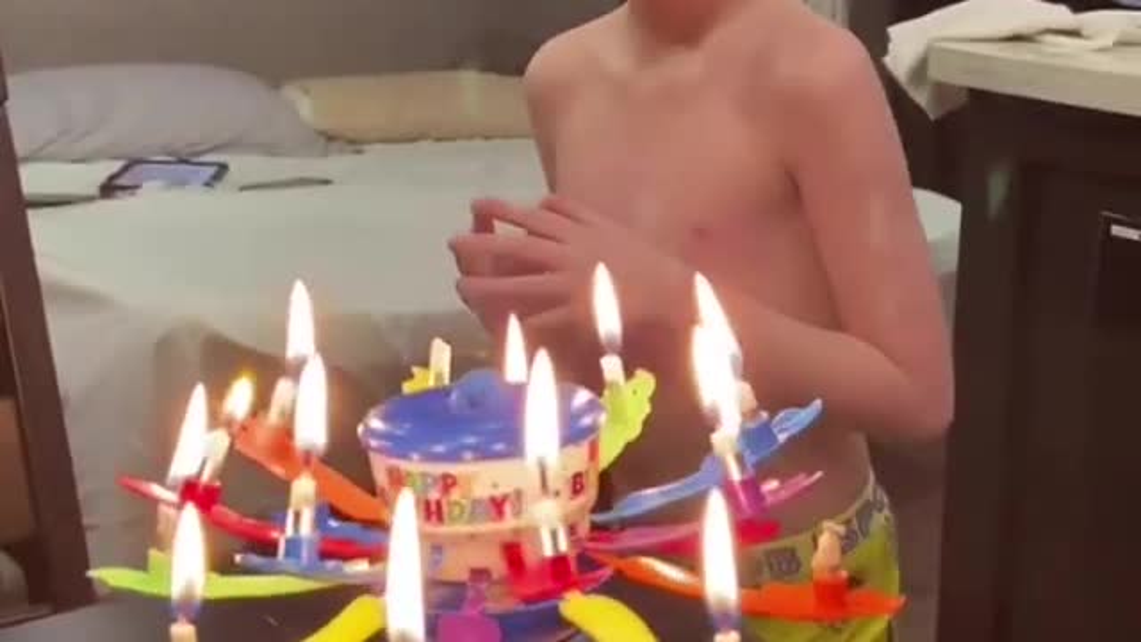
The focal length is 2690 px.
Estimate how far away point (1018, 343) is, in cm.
329.4
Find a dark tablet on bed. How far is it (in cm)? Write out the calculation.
Pixel: (163, 175)
Endpoints: (104, 181), (229, 168)
Span in pixels = sqrt((229 - 104)^2 + (181 - 168)^2) = 126 px
Actual span: about 23.1 cm
Depth = focal length * actual span / span in pixels = 2690 * 23.1 / 126 = 493.2 cm
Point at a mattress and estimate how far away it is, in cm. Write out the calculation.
Pixel: (236, 298)
Endpoints: (57, 362), (956, 205)
Span in pixels = sqrt((956 - 57)^2 + (362 - 205)^2) = 913 px
Actual span: about 136.5 cm
Depth = focal length * actual span / span in pixels = 2690 * 136.5 / 913 = 402.2 cm
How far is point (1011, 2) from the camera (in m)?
3.454
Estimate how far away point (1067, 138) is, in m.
3.153
